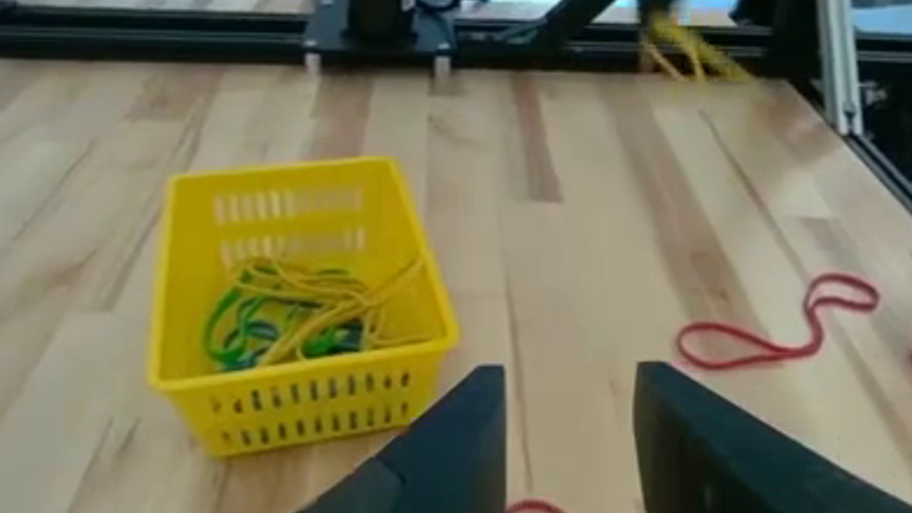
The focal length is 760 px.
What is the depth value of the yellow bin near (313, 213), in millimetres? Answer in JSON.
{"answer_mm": 400}

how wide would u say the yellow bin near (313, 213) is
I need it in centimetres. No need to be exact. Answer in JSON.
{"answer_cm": 11}

